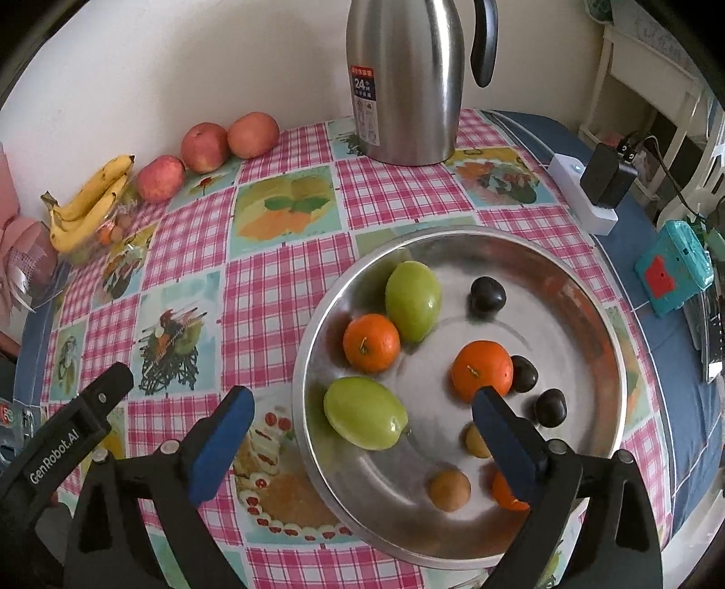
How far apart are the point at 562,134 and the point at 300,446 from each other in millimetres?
586

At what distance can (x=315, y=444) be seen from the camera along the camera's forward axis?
0.144 meters

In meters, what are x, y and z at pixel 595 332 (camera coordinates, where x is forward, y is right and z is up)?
(0.156, 0.178, -0.016)

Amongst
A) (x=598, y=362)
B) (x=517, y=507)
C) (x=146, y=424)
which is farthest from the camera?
(x=146, y=424)

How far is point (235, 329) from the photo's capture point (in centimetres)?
21.2

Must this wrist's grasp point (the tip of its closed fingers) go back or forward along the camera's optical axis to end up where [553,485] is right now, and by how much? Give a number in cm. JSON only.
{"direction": "back", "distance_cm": 8.1}

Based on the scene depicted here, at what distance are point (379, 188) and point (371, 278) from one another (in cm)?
12.6

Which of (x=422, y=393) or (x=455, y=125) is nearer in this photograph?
(x=422, y=393)

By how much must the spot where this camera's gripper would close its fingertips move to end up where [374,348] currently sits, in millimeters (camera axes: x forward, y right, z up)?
(37, 7, 14)

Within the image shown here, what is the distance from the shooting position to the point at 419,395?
17.8cm

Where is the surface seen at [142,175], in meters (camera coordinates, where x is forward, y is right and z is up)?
(0.271, -0.315, 0.196)

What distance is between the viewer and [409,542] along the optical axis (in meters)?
0.115

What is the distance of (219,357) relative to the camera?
8.00 inches

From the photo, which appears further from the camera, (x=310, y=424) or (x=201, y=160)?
(x=201, y=160)

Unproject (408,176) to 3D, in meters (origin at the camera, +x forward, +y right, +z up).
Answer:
(0.273, 0.051, 0.146)

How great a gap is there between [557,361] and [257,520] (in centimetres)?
25.1

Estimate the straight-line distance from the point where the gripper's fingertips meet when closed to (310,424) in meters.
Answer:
0.046

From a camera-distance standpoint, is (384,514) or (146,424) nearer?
(384,514)

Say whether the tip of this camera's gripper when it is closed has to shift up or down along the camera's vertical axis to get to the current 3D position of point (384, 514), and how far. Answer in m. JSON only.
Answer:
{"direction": "down", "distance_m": 0.084}

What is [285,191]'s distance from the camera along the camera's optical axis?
277 millimetres

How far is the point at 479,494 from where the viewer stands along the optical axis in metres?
0.142

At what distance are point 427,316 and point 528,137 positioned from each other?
36.9 cm

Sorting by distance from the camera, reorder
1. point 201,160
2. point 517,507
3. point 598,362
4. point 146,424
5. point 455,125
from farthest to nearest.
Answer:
point 201,160
point 455,125
point 146,424
point 598,362
point 517,507

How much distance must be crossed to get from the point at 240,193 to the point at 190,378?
0.217 metres

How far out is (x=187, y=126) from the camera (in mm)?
294

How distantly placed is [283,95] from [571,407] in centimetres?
49.6

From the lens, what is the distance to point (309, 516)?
147 mm
